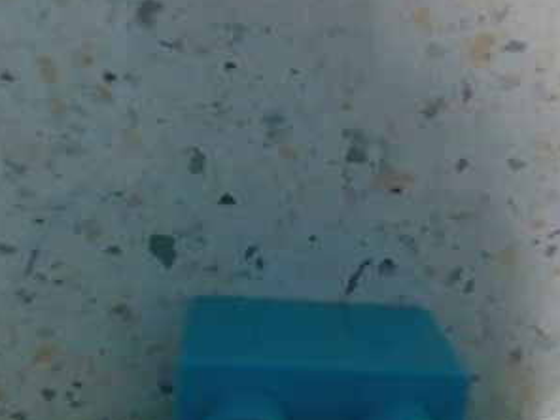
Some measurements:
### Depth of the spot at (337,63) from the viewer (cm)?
about 8.9 centimetres

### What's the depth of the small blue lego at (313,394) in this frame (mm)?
about 78 millimetres

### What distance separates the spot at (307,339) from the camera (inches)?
about 3.3 inches

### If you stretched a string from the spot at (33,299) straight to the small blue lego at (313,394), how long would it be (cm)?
about 3.9 centimetres

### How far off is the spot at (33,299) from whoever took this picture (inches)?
about 3.7 inches

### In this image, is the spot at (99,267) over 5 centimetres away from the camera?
yes

